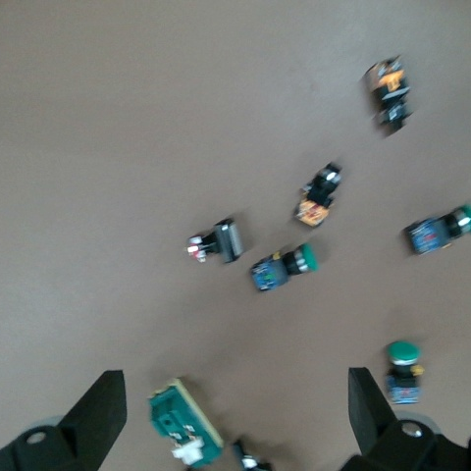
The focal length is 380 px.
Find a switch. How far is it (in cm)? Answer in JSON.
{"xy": [182, 424], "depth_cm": 49.4}
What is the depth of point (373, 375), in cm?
52.1
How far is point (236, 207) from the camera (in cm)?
48.2
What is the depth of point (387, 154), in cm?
46.4
